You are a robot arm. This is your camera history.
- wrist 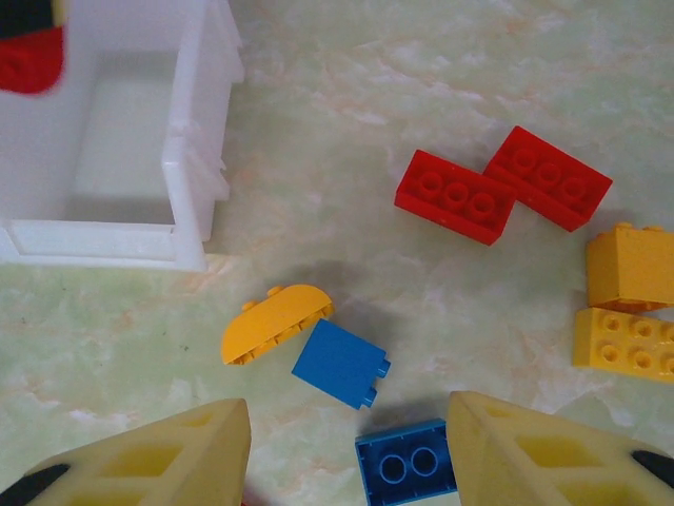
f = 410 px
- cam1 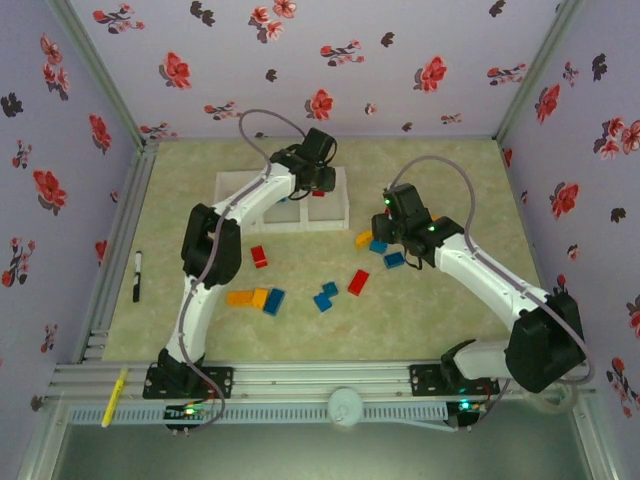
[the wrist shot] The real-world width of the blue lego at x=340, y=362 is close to 4.0 centimetres.
